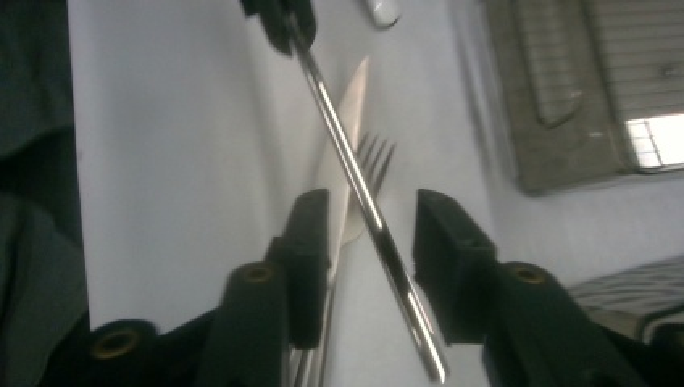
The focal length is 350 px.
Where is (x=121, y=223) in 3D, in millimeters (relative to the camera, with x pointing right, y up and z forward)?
(-121, -16, 191)

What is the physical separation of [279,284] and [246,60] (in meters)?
0.185

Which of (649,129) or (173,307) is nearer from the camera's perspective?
(649,129)

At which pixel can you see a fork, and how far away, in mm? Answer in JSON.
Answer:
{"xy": [379, 162], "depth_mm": 214}

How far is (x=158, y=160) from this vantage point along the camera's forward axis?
0.652 ft

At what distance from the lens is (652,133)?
147mm

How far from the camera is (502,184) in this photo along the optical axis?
0.724 feet

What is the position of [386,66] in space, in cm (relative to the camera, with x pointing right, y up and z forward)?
(2.9, 8.1, 22.4)

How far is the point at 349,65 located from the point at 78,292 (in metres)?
0.227

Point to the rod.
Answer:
(358, 191)

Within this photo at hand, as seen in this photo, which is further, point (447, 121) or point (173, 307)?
point (447, 121)

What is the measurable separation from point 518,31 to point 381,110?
90 mm

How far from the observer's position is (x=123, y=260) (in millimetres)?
189

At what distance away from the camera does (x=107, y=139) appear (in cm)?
19.7

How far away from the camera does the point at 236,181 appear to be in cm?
20.2

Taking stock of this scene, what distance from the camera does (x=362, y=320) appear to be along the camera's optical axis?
0.652 feet

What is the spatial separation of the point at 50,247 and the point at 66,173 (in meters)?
0.050

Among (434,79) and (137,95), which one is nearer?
(137,95)

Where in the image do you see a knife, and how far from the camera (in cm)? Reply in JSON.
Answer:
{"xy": [350, 105], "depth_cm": 19.5}

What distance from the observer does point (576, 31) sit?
0.528ft
